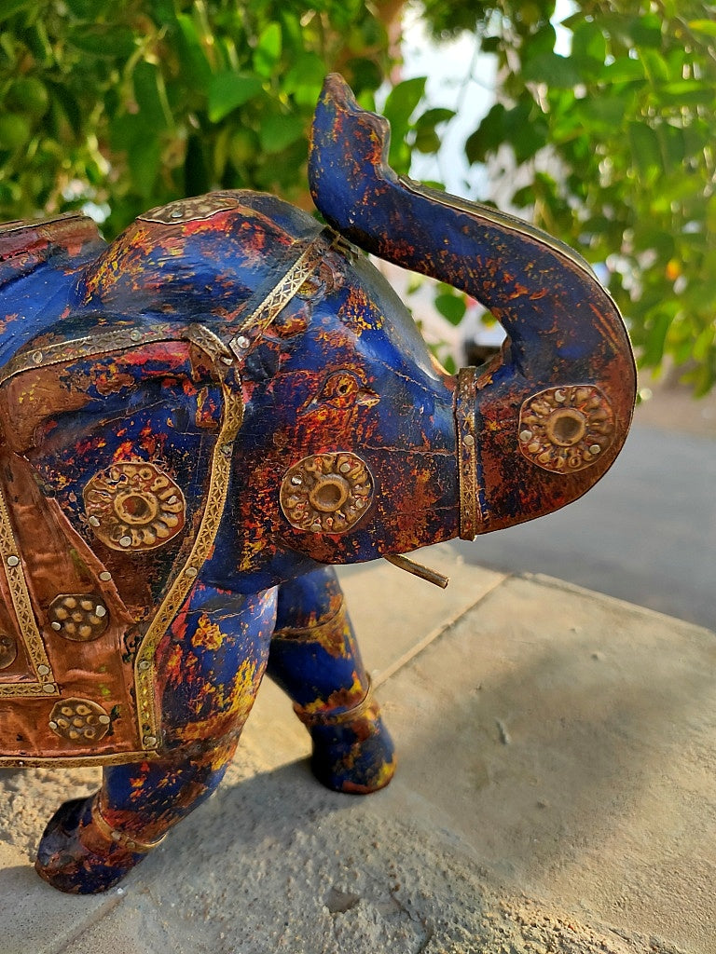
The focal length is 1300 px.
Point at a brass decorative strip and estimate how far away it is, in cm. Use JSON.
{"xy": [186, 570], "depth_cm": 43.5}
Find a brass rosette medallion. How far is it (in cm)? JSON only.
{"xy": [133, 506], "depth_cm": 42.5}
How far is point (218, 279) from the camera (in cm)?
41.6
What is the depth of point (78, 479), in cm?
42.5
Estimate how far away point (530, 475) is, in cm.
42.6
